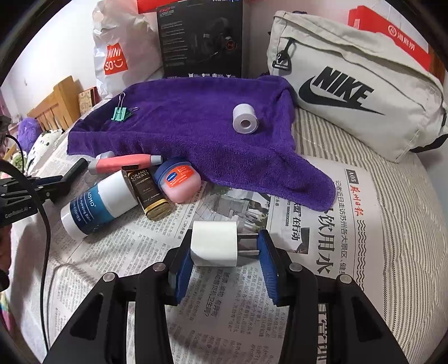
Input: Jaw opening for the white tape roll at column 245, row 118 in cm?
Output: 2.7
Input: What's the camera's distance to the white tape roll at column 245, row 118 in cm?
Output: 18.4
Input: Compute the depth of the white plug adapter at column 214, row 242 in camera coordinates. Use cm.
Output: 10.1
